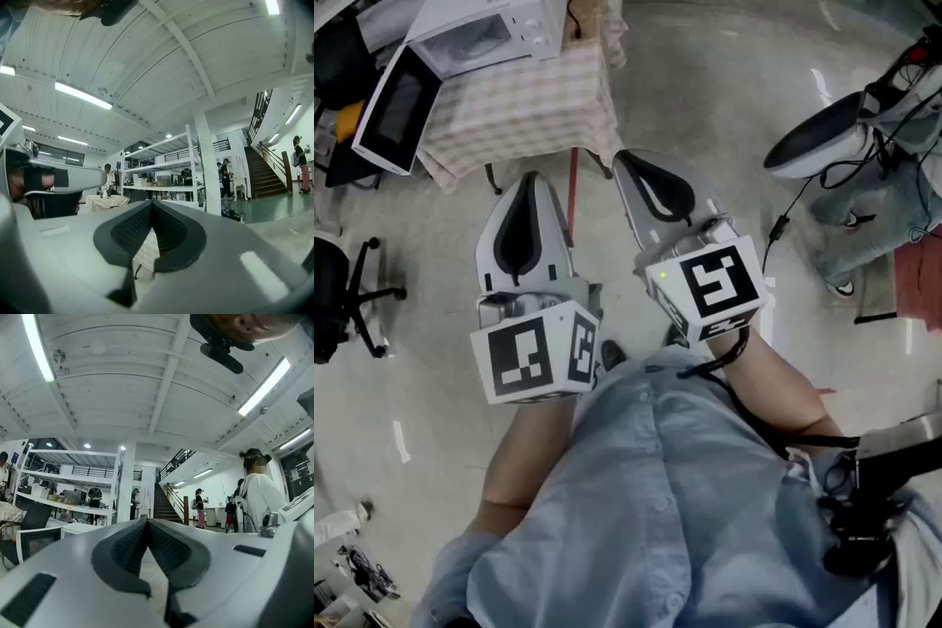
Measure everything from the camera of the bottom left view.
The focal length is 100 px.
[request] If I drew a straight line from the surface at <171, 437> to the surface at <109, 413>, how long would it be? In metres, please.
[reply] 1.521 m.
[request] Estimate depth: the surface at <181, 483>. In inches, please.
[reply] 221.1 in.
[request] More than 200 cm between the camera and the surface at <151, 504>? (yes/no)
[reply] Yes.
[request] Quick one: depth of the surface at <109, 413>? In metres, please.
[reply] 1.703 m.
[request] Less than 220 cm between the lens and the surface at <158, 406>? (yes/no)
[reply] Yes.
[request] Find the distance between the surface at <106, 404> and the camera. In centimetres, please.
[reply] 149.8 cm.
